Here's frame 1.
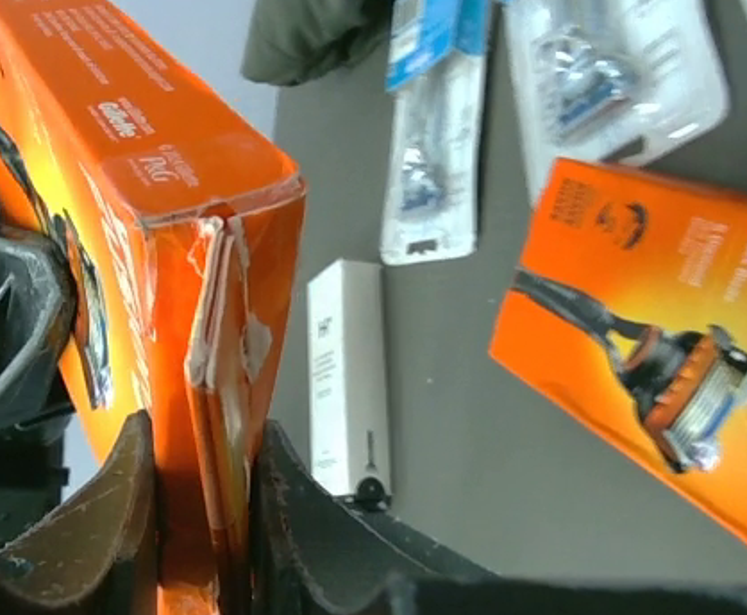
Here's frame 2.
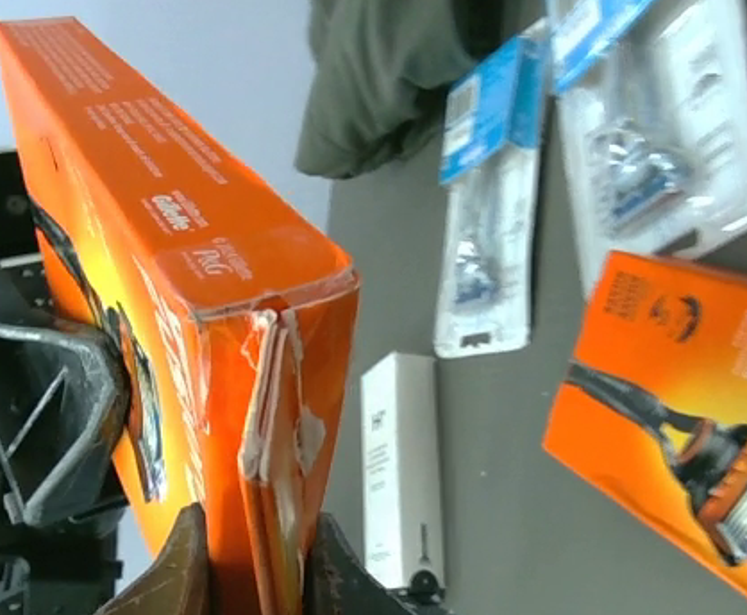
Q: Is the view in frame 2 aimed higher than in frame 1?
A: Yes
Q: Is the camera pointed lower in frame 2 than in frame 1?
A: No
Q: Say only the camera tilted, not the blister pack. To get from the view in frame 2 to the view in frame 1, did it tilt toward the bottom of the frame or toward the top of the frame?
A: Toward the bottom of the frame
